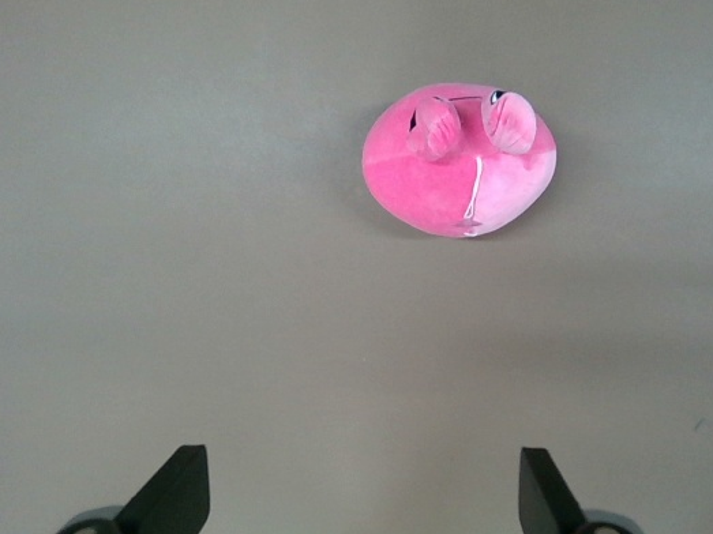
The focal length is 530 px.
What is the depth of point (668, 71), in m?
0.573
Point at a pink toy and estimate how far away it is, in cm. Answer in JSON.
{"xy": [461, 154], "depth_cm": 45.6}
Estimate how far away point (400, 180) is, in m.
0.499
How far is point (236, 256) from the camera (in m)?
0.637
